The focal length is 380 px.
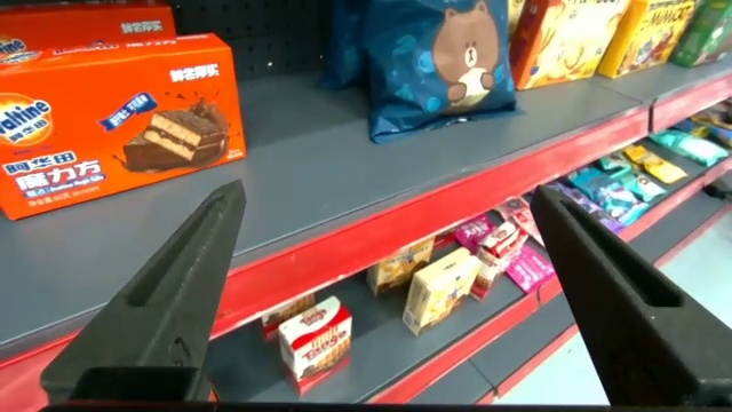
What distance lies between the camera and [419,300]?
0.649 metres

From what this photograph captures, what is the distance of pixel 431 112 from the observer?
1.317 feet

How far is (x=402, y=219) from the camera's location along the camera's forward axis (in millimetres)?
335

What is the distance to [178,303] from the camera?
0.079 meters

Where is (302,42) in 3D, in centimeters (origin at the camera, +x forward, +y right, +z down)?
(53.6, -9.0, -22.4)

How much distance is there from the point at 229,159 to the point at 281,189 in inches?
2.67

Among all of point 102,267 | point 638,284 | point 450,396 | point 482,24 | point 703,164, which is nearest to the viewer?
point 638,284

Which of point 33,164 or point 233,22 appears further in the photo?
point 233,22

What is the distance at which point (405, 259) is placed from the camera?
2.390 ft

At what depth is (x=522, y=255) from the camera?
84.3 centimetres

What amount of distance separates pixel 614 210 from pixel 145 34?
1048mm

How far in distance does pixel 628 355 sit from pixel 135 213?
0.316 m

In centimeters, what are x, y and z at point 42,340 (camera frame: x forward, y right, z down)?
(20.9, -18.0, 7.8)

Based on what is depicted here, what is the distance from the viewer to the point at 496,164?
15.18 inches

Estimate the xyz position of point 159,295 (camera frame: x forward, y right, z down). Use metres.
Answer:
(0.079, -0.043, 0.020)

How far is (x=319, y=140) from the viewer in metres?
0.394

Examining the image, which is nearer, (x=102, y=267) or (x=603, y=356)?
(x=603, y=356)

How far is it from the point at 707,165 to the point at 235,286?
1434 millimetres

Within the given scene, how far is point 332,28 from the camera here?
47.0 centimetres

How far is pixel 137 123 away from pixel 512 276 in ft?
2.422

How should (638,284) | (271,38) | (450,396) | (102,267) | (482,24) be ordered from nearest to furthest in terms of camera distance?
(638,284)
(102,267)
(482,24)
(271,38)
(450,396)

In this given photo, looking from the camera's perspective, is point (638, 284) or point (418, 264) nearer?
point (638, 284)
